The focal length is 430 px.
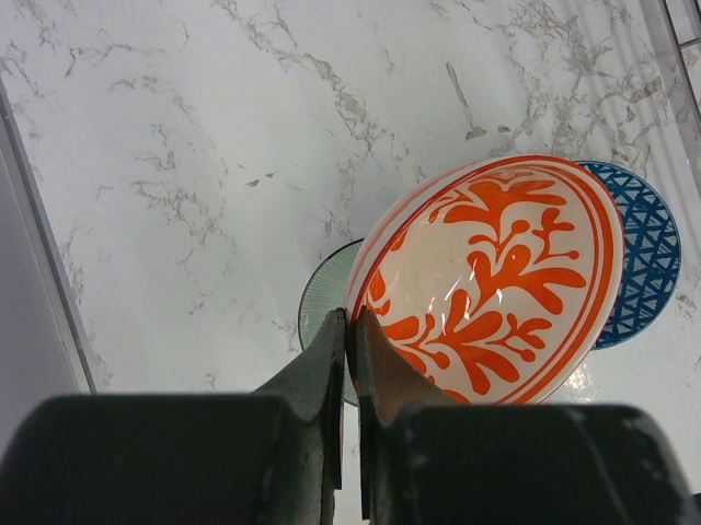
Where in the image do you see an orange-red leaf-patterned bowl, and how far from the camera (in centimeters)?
(493,273), 19.5 centimeters

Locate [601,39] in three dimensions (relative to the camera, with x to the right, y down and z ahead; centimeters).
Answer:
(18.0, -16.5, 31.3)

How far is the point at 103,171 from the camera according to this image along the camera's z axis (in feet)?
1.12

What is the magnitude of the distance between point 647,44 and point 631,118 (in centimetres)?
5.5

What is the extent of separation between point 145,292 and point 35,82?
0.632 ft

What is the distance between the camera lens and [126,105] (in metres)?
0.34

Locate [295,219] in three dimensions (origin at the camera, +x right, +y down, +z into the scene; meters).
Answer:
(-0.048, -0.035, 0.333)

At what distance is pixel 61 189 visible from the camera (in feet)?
1.13

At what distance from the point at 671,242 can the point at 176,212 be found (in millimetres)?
346

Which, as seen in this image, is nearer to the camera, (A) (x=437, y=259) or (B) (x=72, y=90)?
(A) (x=437, y=259)

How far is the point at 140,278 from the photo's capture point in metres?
0.34

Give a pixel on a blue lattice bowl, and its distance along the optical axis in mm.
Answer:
[648, 263], 275 mm

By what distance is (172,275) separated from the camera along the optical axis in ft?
1.12

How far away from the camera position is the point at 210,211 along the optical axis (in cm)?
33.7

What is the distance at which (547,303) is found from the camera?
0.19 m

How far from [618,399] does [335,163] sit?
27.9 cm

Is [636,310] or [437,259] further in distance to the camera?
[636,310]

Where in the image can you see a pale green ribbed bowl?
[321, 317]

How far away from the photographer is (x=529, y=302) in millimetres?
193
